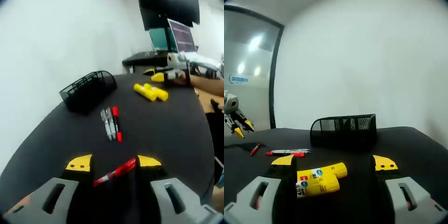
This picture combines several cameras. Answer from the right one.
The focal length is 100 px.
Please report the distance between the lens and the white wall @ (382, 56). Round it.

about 50 cm

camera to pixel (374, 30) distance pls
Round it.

about 50 cm

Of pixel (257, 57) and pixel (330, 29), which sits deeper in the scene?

pixel (257, 57)

